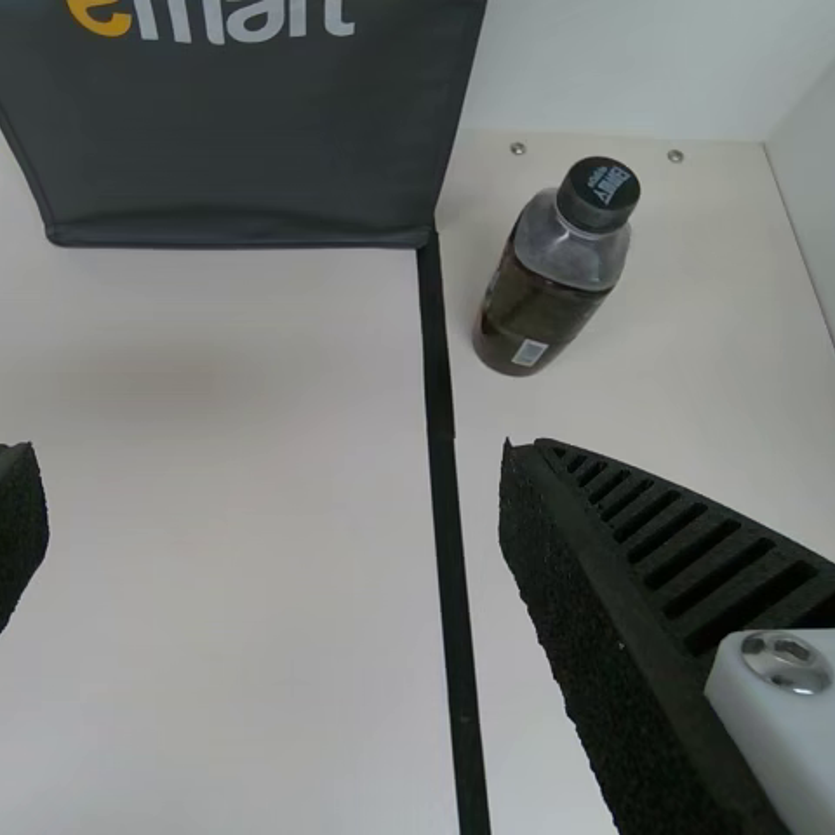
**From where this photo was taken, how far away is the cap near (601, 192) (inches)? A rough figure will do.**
14

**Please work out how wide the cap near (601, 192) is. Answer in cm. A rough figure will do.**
4

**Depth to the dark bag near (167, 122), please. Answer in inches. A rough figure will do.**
16

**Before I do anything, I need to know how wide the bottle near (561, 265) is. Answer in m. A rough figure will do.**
0.06

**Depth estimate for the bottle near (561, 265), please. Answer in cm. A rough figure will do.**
38

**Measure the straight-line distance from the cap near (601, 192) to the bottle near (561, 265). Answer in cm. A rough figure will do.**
4

